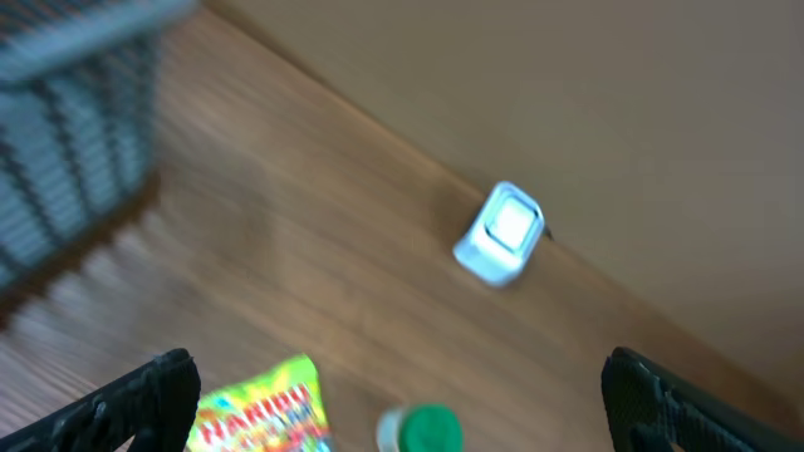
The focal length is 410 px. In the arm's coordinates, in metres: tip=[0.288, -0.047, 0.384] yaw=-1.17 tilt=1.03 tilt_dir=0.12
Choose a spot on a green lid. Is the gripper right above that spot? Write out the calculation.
Green lid: pixel (431, 433)
Going straight down, the gripper lands at: (237, 433)
Error right in the image ~ 0.180 m
Error up in the image ~ 0.002 m
Image right, in the arm's axes = (cos(yaw), sin(yaw)) = (cos(-1.17), sin(-1.17)) = (0.390, -0.921)
Image up, in the arm's axes = (-sin(yaw), cos(yaw)) = (0.921, 0.390)
Move = error right * image right + error up * image up = 0.180 * (0.390, -0.921) + 0.002 * (0.921, 0.390) = (0.072, -0.165) m
Target = tip + move = (0.288, -0.047) + (0.072, -0.165) = (0.360, -0.212) m
Distance to move = sqrt(0.072**2 + (-0.165)**2) = 0.180 m
Lined up (within 0.02 m)? 0.180 >= 0.02, so no
